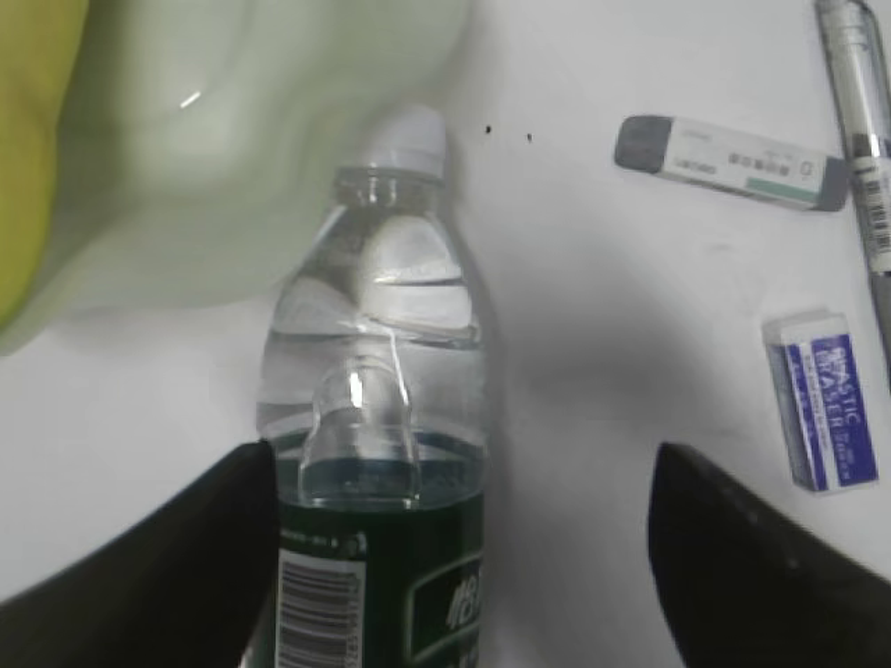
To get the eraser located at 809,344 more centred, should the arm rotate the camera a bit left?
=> no
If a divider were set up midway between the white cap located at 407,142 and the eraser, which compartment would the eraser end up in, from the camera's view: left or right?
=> right
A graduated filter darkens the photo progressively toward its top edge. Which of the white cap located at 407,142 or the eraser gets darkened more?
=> the white cap
